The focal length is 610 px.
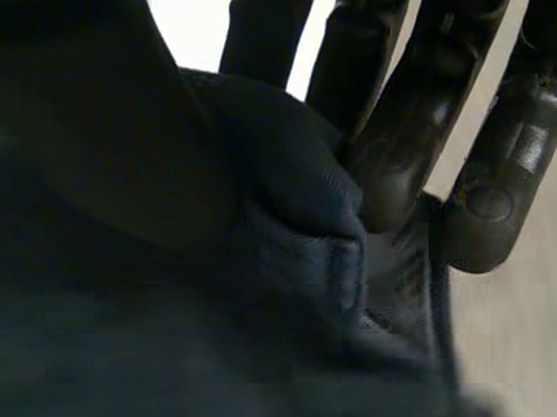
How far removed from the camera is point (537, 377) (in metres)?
0.619

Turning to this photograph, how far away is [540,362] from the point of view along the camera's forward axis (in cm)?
62.1

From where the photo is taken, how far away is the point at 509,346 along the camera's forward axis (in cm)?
64.2

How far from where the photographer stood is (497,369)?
64.3 cm

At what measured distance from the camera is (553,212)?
0.654 m
